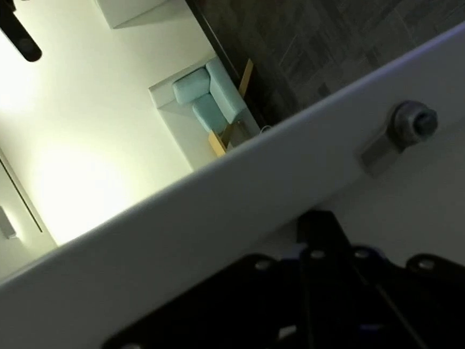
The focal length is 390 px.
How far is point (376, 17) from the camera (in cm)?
186.7
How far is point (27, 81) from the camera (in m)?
3.582
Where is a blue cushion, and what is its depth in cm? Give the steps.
Pixel: (191, 86)
Opposite edges: (175, 95), (209, 77)
Size in pixels = sqrt((209 - 175)^2 + (95 - 77)^2) = 38 px
Physical size: about 32.8 cm
Depth = focal length * physical size / size in pixels = 390 * 32.8 / 38 = 336.6 cm
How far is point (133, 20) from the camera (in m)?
3.662
